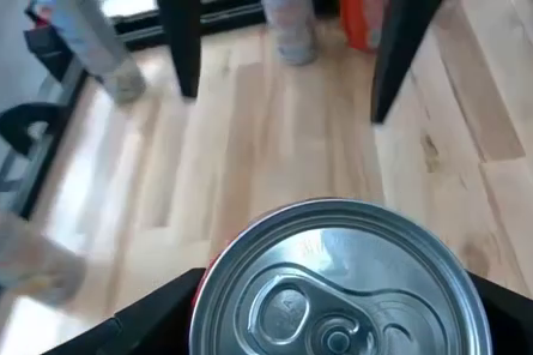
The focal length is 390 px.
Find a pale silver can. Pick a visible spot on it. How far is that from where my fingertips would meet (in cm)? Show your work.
Where the fingertips would meet: pixel (324, 287), depth ~ 11.0 cm
Pale silver can: pixel (295, 30), depth ~ 45.6 cm
Ahead = object depth - fingertip depth = 45.6 - 11.0 = 34.6 cm
Right of the fingertips ~ -0.2 cm
Down from the fingertips ~ -24.2 cm
Straight-line distance = sqrt(ahead**2 + right**2 + down**2) = sqrt(34.6**2 + (-0.2)**2 + (-24.2)**2) = 42.2 cm
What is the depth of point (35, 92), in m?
2.24
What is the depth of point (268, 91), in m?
0.48
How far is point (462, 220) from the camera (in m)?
0.34
